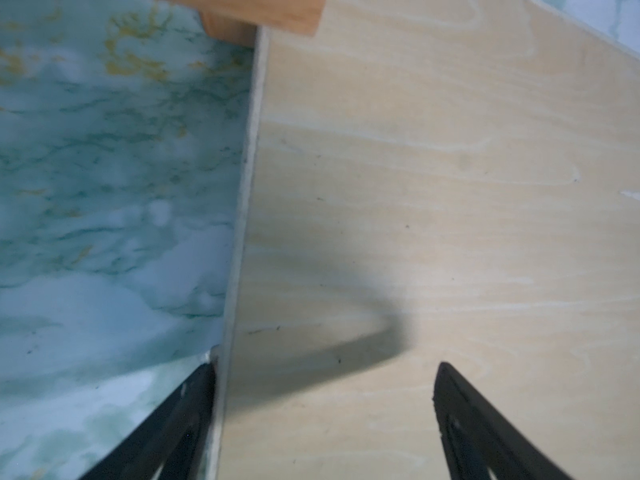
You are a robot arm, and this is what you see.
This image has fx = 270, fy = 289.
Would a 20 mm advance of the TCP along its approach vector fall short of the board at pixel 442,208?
yep
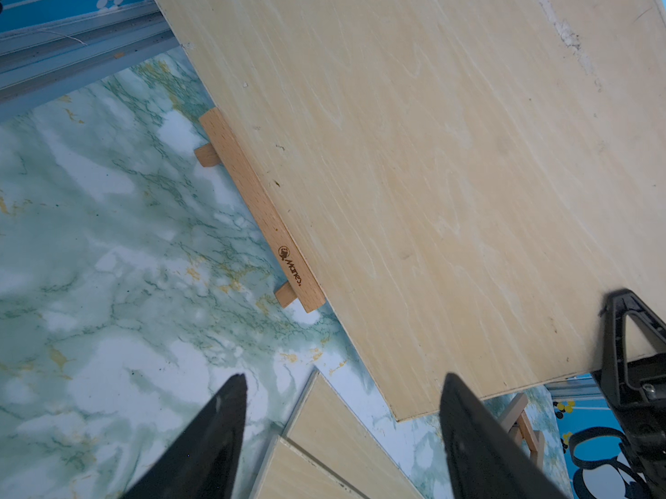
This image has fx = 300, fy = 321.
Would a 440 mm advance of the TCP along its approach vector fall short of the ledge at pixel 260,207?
nope
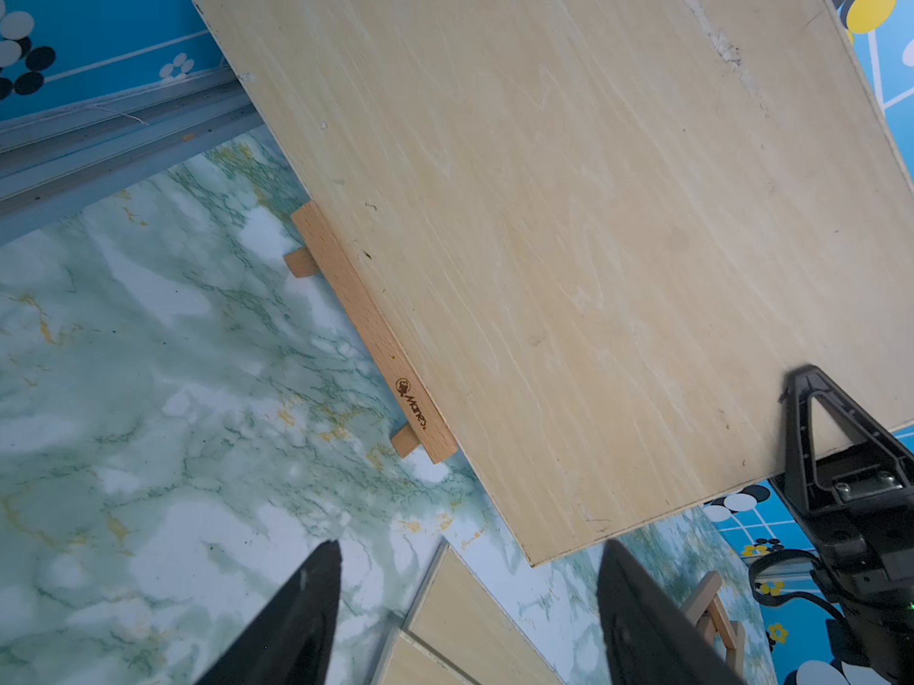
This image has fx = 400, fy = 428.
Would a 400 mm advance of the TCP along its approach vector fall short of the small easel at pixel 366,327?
nope
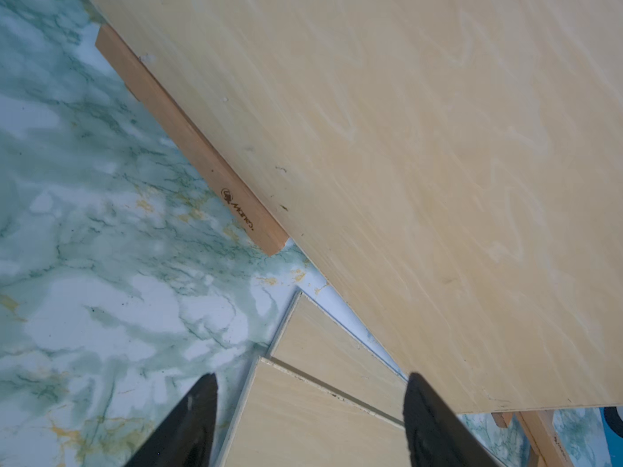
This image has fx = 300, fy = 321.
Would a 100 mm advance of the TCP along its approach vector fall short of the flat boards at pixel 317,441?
nope
